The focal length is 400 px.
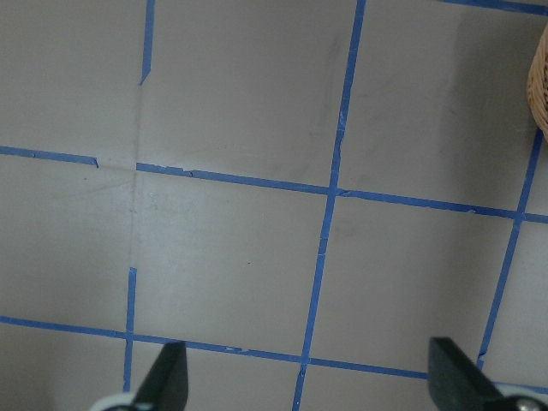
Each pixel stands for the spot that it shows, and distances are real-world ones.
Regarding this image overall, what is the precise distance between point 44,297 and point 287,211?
0.355 meters

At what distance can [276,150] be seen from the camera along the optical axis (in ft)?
1.610

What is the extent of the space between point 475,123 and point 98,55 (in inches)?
18.08

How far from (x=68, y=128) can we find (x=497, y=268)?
570 mm

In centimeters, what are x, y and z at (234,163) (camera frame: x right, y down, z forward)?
(-5.2, -5.3, 49.6)

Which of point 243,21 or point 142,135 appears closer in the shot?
point 243,21

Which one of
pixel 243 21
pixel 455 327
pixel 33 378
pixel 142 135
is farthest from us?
pixel 33 378

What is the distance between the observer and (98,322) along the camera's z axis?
549mm

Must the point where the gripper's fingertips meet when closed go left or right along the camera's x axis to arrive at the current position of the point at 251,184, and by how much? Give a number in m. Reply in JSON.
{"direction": "left", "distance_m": 0.043}

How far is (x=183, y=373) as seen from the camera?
0.463 feet

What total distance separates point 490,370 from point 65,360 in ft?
1.939

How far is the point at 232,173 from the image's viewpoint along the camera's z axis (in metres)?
0.499

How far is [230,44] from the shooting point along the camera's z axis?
18.41 inches

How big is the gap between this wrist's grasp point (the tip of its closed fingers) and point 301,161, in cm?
35.1

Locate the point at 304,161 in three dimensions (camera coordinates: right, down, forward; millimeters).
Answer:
(35, -55, 492)

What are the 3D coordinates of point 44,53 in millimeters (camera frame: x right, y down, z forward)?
(-280, -184, 479)

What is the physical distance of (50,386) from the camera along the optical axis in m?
0.573

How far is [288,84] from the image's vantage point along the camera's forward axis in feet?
1.556

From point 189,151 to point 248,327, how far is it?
0.248 metres

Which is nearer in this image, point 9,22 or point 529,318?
point 9,22

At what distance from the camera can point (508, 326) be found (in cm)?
52.7

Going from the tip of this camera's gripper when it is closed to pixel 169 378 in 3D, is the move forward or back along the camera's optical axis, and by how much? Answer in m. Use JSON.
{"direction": "back", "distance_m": 0.038}

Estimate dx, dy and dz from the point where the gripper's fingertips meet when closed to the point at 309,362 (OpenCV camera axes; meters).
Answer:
(0.035, 0.159, 0.388)

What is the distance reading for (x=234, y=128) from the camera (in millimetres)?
487

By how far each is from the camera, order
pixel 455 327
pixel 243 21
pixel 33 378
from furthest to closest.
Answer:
1. pixel 33 378
2. pixel 455 327
3. pixel 243 21

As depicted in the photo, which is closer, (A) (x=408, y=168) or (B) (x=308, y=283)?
(A) (x=408, y=168)

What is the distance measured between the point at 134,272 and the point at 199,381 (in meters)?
0.181
